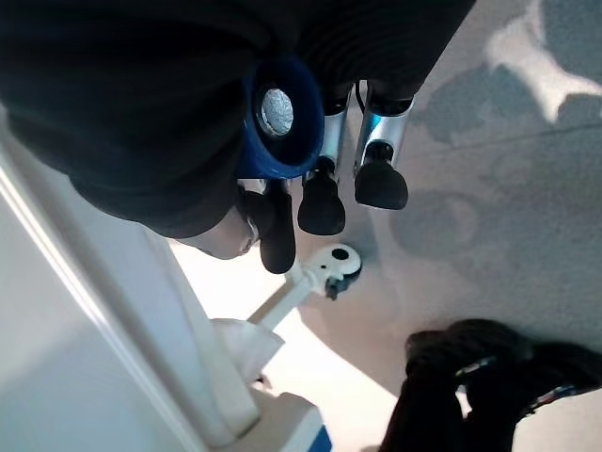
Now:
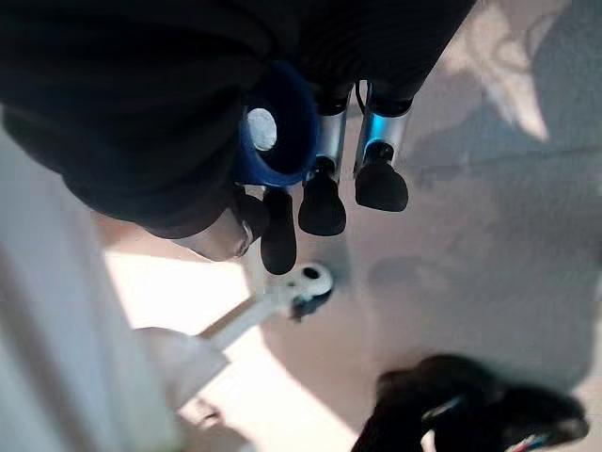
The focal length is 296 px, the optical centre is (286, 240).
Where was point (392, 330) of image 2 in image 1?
[421, 301]
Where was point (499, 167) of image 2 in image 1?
[521, 143]
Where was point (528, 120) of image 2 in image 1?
[549, 96]
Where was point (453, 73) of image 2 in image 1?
[470, 52]
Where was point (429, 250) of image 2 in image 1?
[454, 227]
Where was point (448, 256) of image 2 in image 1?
[473, 231]
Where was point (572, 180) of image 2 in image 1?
[594, 152]
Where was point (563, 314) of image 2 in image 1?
[588, 278]
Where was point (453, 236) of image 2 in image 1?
[478, 212]
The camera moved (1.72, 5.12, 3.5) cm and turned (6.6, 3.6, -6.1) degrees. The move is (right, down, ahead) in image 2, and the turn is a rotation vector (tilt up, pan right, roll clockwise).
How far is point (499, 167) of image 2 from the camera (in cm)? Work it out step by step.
Same point in image 1: (521, 143)
Lens distortion: small
Corrected for the turn = (521, 143) rotated by (-6.6, -3.6, 6.1) degrees = (493, 205)
Parallax in y = 205 - 167 = 38 px
Pixels from centre = 205 - 240 = -35 px
Depth = (focal length · move down - pixels from centre · move ahead) / parallax = (296 · 5.12 - (-35) · 3.5) / 38 = (1515.52 - (-122.5)) / 38 = 1638.02 / 38 = 43.1 cm
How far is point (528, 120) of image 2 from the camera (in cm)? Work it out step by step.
Same point in image 1: (549, 96)
Lens distortion: small
Corrected for the turn = (549, 96) rotated by (-6.6, -3.6, 6.1) degrees = (518, 167)
Parallax in y = 167 - 120 = 47 px
Pixels from centre = 167 - 240 = -73 px
Depth = (focal length · move down - pixels from centre · move ahead) / parallax = (296 · 5.12 - (-73) · 3.5) / 47 = (1515.52 - (-255.5)) / 47 = 1771.02 / 47 = 37.7 cm
